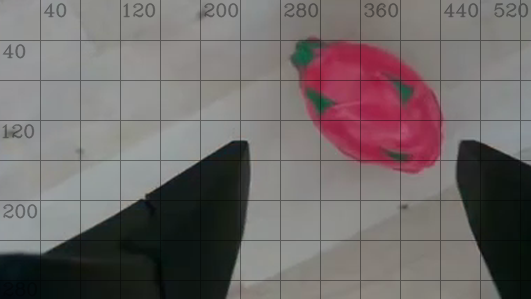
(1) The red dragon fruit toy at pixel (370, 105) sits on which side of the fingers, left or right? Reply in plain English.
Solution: right
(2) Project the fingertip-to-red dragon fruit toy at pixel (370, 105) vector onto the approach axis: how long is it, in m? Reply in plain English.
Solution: Approximately 0.070 meters.
